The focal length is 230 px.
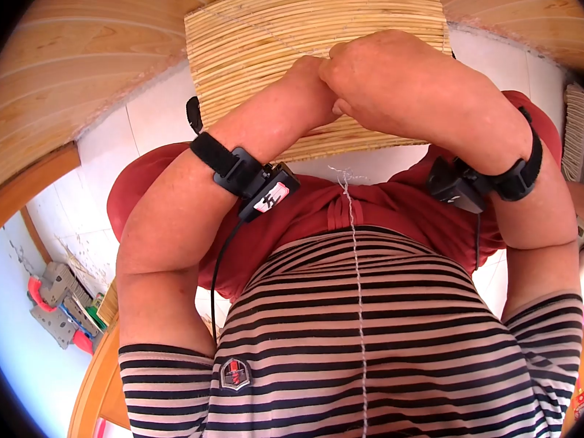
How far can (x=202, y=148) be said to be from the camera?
0.582ft

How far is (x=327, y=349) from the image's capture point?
0.156 metres

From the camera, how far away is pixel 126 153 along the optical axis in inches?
26.24

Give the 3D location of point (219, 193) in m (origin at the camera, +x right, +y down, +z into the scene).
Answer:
(-0.062, -0.021, 0.185)

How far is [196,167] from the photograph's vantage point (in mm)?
170

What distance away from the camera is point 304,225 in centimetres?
33.0

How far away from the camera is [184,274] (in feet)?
0.724

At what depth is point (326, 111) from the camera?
0.194 meters

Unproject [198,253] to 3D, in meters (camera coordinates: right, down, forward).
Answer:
(-0.097, 0.036, 0.218)

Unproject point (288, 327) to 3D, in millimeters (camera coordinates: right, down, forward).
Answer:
(-4, 91, 173)

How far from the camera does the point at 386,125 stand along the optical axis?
12.9 cm

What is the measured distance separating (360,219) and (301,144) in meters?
0.154

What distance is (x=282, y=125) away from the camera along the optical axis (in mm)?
176

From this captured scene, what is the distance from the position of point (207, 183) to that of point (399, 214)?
0.897 ft
